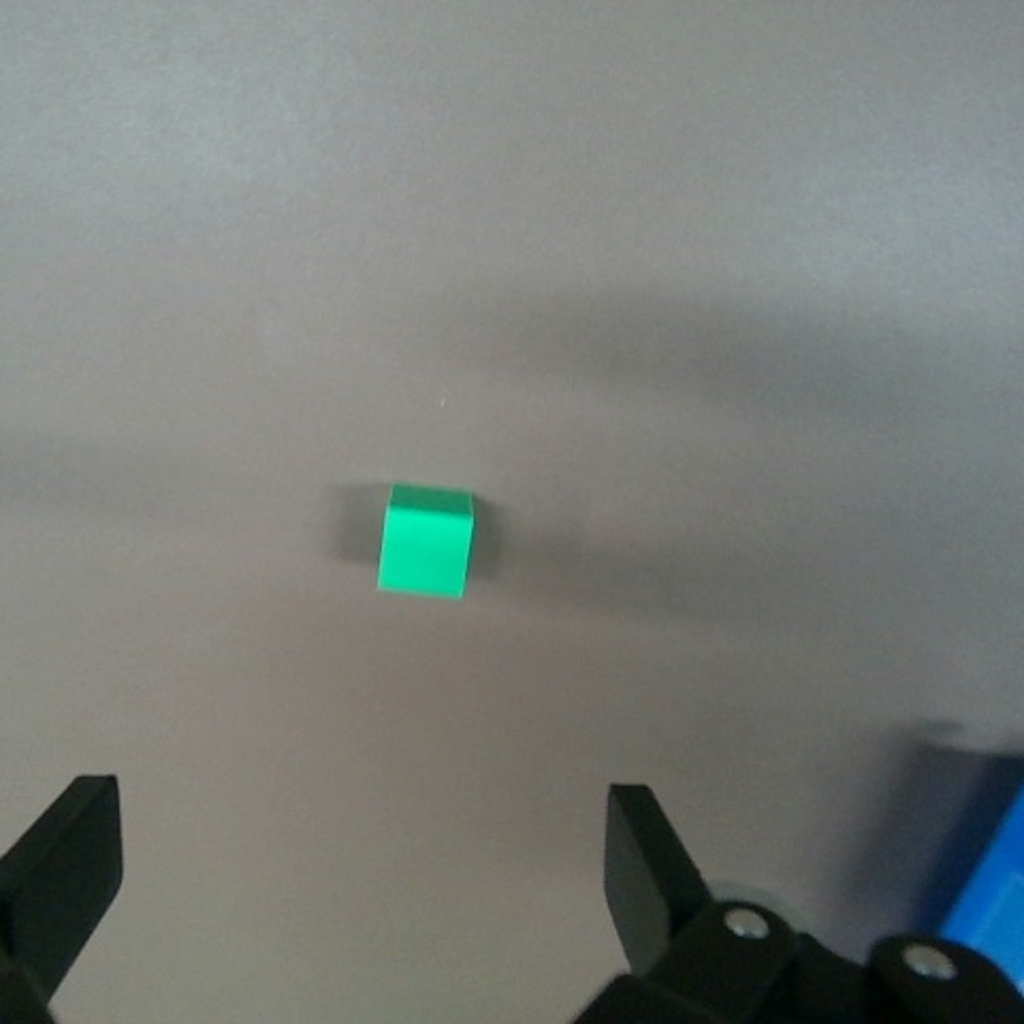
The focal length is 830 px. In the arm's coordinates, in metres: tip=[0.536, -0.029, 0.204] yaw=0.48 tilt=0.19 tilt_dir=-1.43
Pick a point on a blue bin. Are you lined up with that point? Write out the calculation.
Blue bin: pixel (1022, 907)
Where the gripper would land: (416, 566)
Gap right in the image ≈ 0.254 m
Gap up in the image ≈ -0.151 m
Image right, in the arm's axes = (cos(yaw), sin(yaw)) = (cos(0.48), sin(0.48)) = (0.887, 0.462)
Image up, in the arm's axes = (-sin(yaw), cos(yaw)) = (-0.462, 0.887)
Move = gap right · image right + gap up · image up = 0.254 · (0.887, 0.462) + (-0.151) · (-0.462, 0.887) = (0.295, -0.017) m
Target = tip + move = (0.536, -0.029) + (0.295, -0.017) = (0.831, -0.046) m
Distance to move = √(0.295² + (-0.017)²) = 0.295 m
Lined up (within 0.02 m)? 0.295 ≥ 0.02, so no
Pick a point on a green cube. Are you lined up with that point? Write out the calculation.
Green cube: pixel (425, 542)
Where the gripper would land: (416, 566)
Gap right in the image ≈ 0.004 m
Gap up in the image ≈ 0.010 m
Image right, in the arm's axes = (cos(yaw), sin(yaw)) = (cos(0.48), sin(0.48)) = (0.887, 0.462)
Image up, in the arm's axes = (-sin(yaw), cos(yaw)) = (-0.462, 0.887)
Move = gap right · image right + gap up · image up = 0.004 · (0.887, 0.462) + 0.010 · (-0.462, 0.887) = (-0.001, 0.011) m
Target = tip + move = (0.536, -0.029) + (-0.001, 0.011) = (0.535, -0.018) m
Distance to move = √((-0.001)² + 0.011²) = 0.011 m
Lined up (within 0.02 m)? 0.011 < 0.02, so yes
